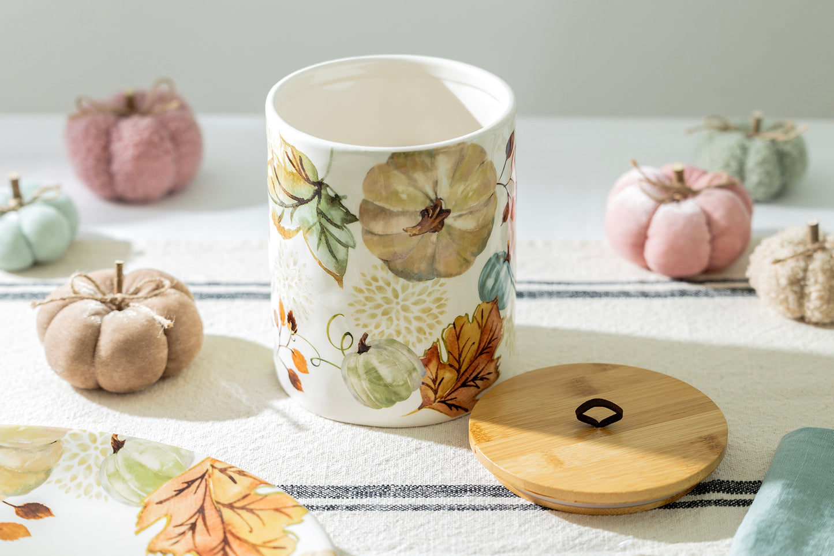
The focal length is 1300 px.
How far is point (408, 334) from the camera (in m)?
0.594
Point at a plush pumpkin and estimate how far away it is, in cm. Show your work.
Location: (119, 328)
Edges: (37, 333), (201, 323)
Size in the image = √((201 - 37)² + (333 - 323)²) = 164 px
True size ≈ 8.0 cm
Depth = focal length · true size / size in the image = 1300 · 8.0 / 164 = 63.4 cm
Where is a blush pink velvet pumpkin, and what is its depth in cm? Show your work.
Location: (679, 220)
Edges: (605, 215), (749, 226)
Size in the image = √((749 - 605)² + (226 - 215)²) = 144 px
True size ≈ 8.2 cm
Depth = focal length · true size / size in the image = 1300 · 8.2 / 144 = 74.0 cm
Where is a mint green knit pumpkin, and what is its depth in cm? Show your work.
Location: (753, 157)
Edges: (697, 144), (805, 170)
Size in the image = √((805 - 697)² + (170 - 144)²) = 111 px
True size ≈ 7.1 cm
Depth = focal length · true size / size in the image = 1300 · 7.1 / 111 = 83.2 cm
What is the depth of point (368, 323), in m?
0.593
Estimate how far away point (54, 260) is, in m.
0.772
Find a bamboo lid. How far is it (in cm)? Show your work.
Location: (606, 453)
Edges: (471, 433), (726, 441)
Size in the image = √((726 - 471)² + (441 - 433)²) = 255 px
True size ≈ 11.4 cm
Depth = focal length · true size / size in the image = 1300 · 11.4 / 255 = 58.1 cm
